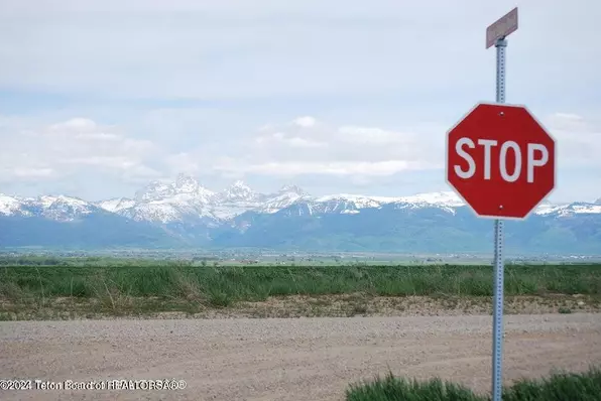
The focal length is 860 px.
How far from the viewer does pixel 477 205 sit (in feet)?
20.6

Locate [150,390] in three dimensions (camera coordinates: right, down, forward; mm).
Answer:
(-2013, 2555, 11504)

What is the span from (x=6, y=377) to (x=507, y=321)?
1115cm

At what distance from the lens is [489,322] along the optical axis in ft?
62.3

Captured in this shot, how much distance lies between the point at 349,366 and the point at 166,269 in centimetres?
1979

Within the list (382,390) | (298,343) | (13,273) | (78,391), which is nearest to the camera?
(382,390)

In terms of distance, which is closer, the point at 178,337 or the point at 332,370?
the point at 332,370

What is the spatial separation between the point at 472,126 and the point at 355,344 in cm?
940

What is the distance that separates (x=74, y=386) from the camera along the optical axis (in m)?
11.7

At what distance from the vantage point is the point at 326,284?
3203cm

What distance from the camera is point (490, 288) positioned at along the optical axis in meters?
29.0

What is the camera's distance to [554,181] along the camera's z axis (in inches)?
253

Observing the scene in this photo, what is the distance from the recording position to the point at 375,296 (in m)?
29.3

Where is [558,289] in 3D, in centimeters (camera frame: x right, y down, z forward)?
(961, 333, 3195)

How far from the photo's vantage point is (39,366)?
13.2 meters

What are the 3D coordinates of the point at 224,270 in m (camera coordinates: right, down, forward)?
(-3.97, 3.66, 44.65)

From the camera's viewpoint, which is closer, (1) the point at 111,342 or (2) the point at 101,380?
(2) the point at 101,380

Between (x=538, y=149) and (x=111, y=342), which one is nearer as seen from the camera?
(x=538, y=149)

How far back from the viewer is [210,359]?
13.7m

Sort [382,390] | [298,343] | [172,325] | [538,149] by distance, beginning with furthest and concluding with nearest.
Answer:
1. [172,325]
2. [298,343]
3. [382,390]
4. [538,149]

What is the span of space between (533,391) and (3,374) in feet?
27.2

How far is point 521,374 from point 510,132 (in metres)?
6.25

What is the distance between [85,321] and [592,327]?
1118 cm
